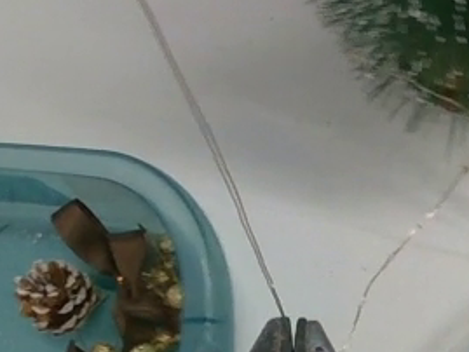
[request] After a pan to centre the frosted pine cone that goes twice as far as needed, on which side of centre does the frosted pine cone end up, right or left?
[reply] Right.
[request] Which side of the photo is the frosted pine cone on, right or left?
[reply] Left.
